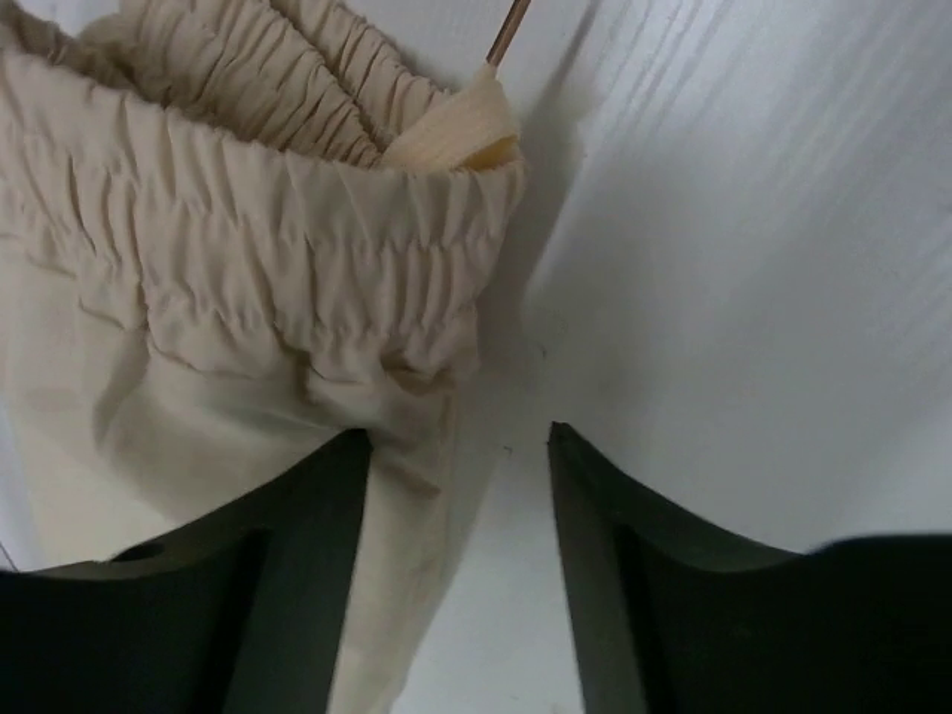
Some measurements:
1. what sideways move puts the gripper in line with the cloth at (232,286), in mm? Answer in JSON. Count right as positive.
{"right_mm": -42}
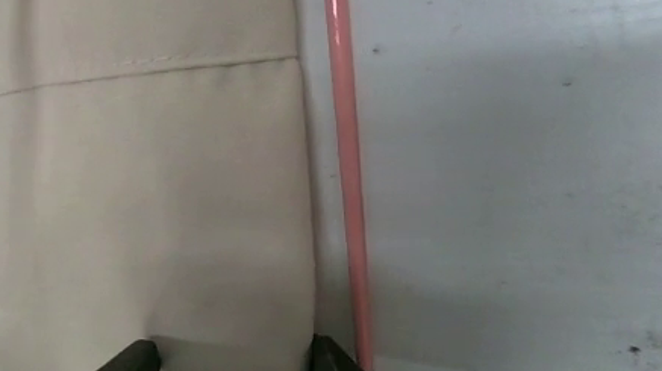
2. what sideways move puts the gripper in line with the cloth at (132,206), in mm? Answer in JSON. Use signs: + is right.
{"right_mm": -22}
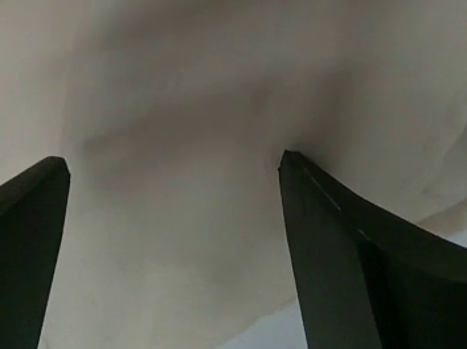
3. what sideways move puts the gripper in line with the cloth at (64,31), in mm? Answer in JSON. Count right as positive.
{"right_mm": -40}
